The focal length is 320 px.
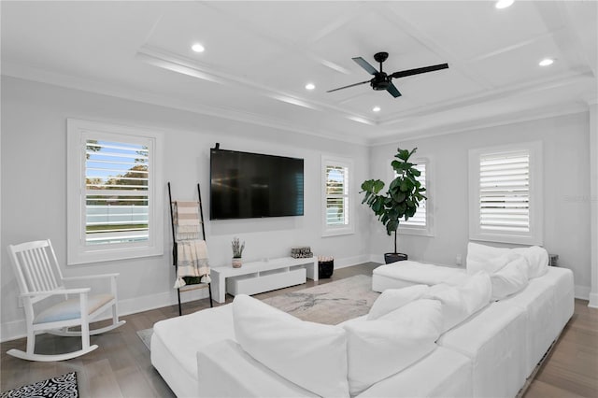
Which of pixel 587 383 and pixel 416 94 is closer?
pixel 587 383

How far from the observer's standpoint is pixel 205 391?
1.60 m

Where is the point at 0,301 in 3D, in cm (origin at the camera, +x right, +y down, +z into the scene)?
(-286, 98, 308)

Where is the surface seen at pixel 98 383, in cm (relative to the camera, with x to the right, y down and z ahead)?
(-148, 136, 238)

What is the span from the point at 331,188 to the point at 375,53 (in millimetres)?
3254

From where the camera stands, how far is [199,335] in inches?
86.7

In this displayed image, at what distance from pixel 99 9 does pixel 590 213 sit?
576 centimetres

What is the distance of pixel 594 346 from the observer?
9.55 feet

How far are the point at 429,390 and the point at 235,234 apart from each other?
3799mm

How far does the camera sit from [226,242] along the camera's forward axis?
4.65 meters

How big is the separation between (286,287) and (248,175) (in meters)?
1.78

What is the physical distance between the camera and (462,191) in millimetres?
5492

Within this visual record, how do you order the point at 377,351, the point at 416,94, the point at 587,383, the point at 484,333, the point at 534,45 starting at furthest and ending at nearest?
the point at 416,94 → the point at 534,45 → the point at 587,383 → the point at 484,333 → the point at 377,351

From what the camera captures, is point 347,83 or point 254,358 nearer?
point 254,358

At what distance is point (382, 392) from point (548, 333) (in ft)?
7.39

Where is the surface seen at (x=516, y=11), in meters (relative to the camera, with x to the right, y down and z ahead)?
(1.67, -1.44, 2.48)

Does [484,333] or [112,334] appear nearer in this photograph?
[484,333]

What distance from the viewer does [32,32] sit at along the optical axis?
2.58 m

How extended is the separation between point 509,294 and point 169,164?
384 cm

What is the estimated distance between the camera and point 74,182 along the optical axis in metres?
3.45

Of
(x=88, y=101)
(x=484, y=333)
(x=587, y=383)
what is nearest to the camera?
(x=484, y=333)

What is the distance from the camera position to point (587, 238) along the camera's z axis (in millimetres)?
4293

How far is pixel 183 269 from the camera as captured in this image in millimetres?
3852
